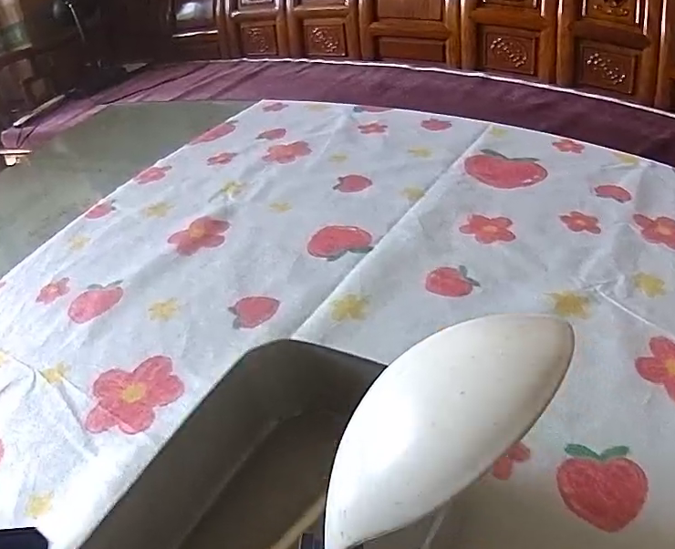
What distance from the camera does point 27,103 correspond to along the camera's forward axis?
1.519 meters

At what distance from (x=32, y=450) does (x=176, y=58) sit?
165.3cm

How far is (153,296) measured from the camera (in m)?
0.417

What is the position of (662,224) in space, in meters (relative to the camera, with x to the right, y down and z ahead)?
(0.279, -0.059, 0.432)

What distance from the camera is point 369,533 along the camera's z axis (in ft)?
0.329

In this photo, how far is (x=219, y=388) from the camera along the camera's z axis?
25.4 centimetres

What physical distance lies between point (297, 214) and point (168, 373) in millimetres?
197

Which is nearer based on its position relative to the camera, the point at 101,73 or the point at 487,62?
the point at 487,62

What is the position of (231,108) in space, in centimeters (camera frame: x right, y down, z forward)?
(-14.8, -24.4, 77.8)

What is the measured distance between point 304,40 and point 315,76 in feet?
0.840

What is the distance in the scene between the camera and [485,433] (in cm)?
9.6

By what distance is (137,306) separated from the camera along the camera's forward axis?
41.0 cm

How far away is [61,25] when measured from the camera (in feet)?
5.222

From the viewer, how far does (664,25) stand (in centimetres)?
94.4

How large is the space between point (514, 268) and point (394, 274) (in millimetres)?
86

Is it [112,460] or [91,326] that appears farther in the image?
[91,326]

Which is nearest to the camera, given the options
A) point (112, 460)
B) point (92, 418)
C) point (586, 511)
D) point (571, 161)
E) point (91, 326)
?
point (586, 511)

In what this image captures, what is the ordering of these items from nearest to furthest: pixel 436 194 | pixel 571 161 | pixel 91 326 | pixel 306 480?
pixel 306 480 < pixel 91 326 < pixel 436 194 < pixel 571 161

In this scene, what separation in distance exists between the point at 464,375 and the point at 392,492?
26mm

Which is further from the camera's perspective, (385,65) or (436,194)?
(385,65)

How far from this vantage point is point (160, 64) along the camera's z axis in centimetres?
171.9

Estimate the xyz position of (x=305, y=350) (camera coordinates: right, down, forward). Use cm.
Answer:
(-1.6, 3.7, 27.0)

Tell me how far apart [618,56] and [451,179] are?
2.661 ft
